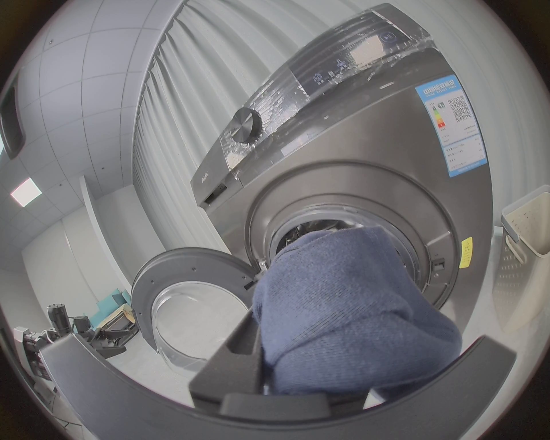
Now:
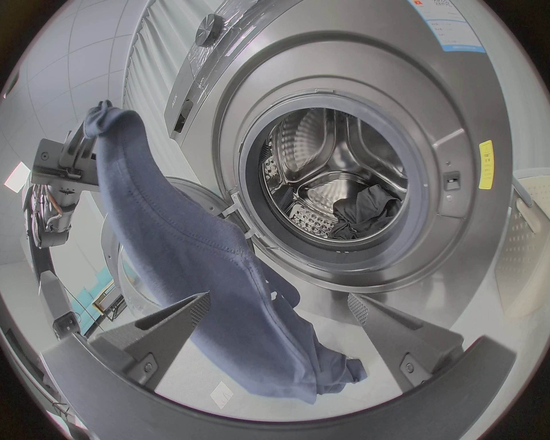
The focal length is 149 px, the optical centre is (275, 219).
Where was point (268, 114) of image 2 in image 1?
[301, 217]
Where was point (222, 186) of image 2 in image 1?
[251, 257]
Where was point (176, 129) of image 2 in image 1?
[206, 201]
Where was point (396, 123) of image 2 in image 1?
[399, 234]
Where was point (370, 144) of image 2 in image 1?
hidden
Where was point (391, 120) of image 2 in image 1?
[396, 232]
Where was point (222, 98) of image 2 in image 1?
[258, 194]
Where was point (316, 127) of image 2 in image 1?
hidden
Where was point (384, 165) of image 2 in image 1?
hidden
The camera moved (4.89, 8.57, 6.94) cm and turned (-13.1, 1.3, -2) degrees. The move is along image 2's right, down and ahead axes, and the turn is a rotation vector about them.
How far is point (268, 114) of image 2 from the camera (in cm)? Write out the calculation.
In image 1: (301, 217)
Lens distortion: too large to triangulate
Depth ≈ 17.8 cm
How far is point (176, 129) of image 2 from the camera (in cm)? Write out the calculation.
In image 1: (206, 201)
Lens distortion: too large to triangulate
Depth ≈ 29.6 cm
